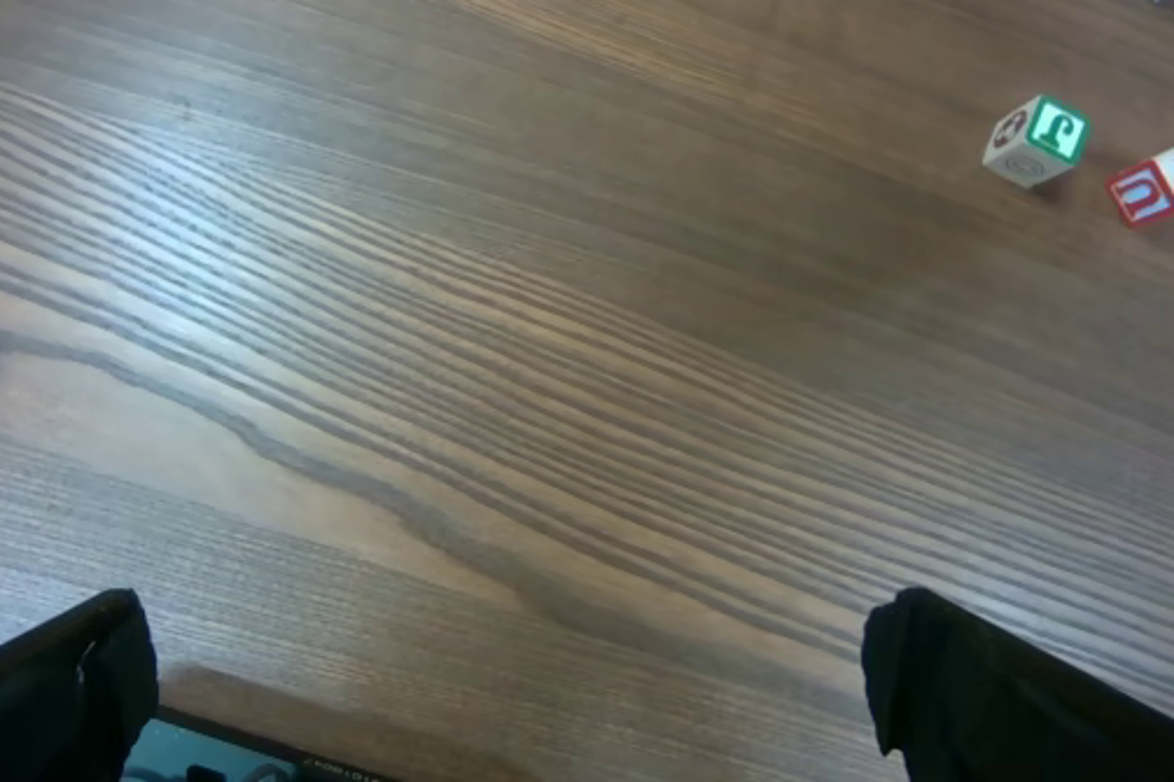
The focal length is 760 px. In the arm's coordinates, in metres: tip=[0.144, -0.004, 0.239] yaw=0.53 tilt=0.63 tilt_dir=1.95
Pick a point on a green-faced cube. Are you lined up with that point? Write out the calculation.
Green-faced cube: at (1037, 143)
Spot straight below the gripper: (460, 530)
Gap right in the image ≈ 0.281 m
Gap up in the image ≈ 0.190 m
Image right, in the arm's axes = (cos(yaw), sin(yaw)) = (cos(0.53), sin(0.53)) = (0.863, 0.506)
Image up, in the arm's axes = (-sin(yaw), cos(yaw)) = (-0.506, 0.863)
Move = gap right * image right + gap up * image up = 0.281 * (0.863, 0.506) + 0.190 * (-0.506, 0.863) = (0.146, 0.306) m
New position = tip + move = (0.144, -0.004) + (0.146, 0.306) = (0.290, 0.302) m
Distance to move = sqrt(0.146^2 + 0.306^2) = 0.339 m
Lined up (within 0.02 m)? 0.339 >= 0.02, so no
